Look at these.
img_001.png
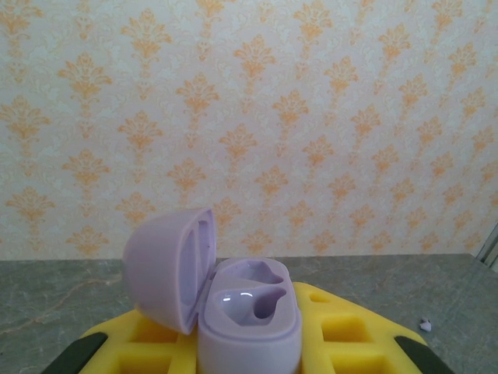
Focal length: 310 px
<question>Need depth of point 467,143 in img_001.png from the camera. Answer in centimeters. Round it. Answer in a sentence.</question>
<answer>Along the camera's viewing axis, point 467,143 in img_001.png is 60cm out.</answer>
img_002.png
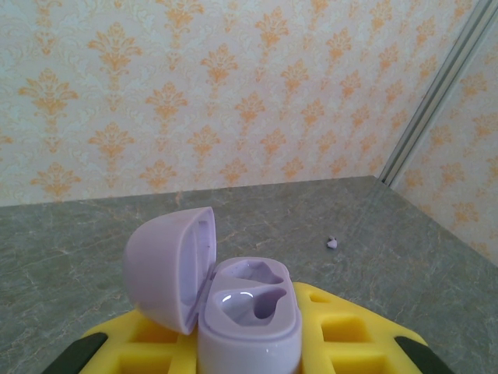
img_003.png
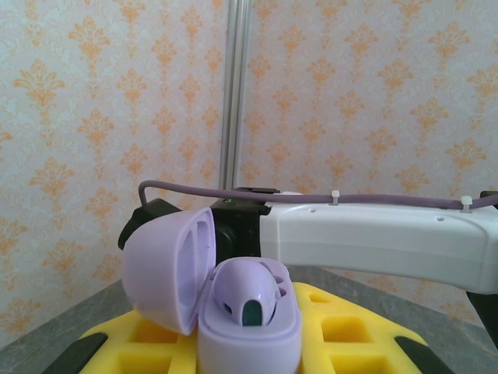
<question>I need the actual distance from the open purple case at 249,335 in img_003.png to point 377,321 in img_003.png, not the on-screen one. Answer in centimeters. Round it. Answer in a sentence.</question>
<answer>The distance separating the open purple case at 249,335 in img_003.png and point 377,321 in img_003.png is roughly 3cm.</answer>
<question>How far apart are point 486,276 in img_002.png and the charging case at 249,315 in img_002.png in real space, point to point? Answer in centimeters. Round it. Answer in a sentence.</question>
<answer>From point 486,276 in img_002.png to the charging case at 249,315 in img_002.png it is 68cm.</answer>
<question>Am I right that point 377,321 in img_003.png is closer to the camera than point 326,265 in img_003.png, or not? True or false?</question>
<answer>True</answer>
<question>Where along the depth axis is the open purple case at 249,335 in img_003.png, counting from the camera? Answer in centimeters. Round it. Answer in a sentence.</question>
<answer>The scene depth at the open purple case at 249,335 in img_003.png is 5cm.</answer>
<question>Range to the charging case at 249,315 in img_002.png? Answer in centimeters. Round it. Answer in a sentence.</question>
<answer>The picture puts the charging case at 249,315 in img_002.png at a depth of 7cm.</answer>
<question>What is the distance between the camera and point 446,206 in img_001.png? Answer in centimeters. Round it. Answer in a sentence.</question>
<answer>The picture puts point 446,206 in img_001.png at a depth of 67cm.</answer>
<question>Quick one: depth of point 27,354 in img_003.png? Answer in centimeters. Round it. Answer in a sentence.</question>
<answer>In camera coordinates, point 27,354 in img_003.png has a depth of 41cm.</answer>
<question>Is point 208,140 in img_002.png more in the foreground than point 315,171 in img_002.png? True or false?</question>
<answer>True</answer>
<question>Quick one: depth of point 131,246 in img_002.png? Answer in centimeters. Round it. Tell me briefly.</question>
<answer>The scene depth at point 131,246 in img_002.png is 7cm.</answer>
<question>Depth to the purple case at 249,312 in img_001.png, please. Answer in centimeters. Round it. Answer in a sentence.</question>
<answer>The camera sees the purple case at 249,312 in img_001.png at a depth of 7cm.</answer>
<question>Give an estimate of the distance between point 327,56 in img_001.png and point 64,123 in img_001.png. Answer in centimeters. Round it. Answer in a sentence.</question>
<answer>The real-world distance between point 327,56 in img_001.png and point 64,123 in img_001.png is approximately 38cm.</answer>
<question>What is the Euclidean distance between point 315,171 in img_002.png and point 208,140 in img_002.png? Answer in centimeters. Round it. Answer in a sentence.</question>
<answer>The direct distance between point 315,171 in img_002.png and point 208,140 in img_002.png works out to 30cm.</answer>
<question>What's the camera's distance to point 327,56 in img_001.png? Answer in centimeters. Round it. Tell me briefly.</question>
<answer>Point 327,56 in img_001.png sits 45cm from the camera.</answer>
